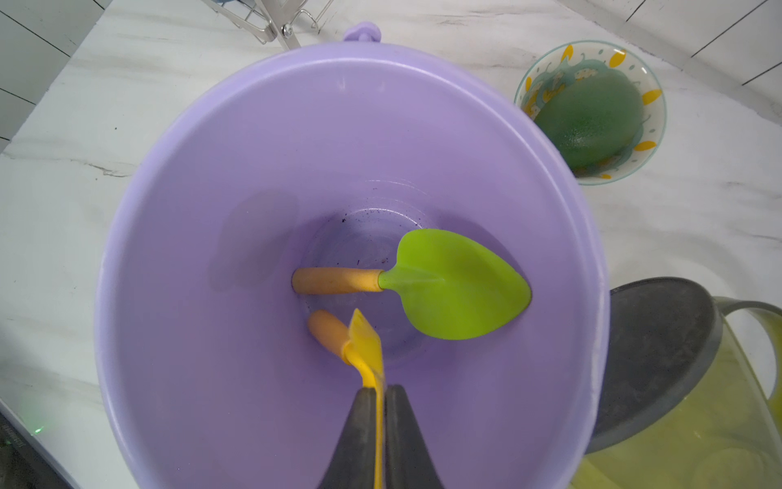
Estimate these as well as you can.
To get the lilac bucket at (351, 143) onto the pale green blade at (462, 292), is the required image direction down or up?
Answer:
down
Is the pale green blade narrow enough to fit between the fingers when they open to 8 inches? Answer yes or no.
Answer:
yes
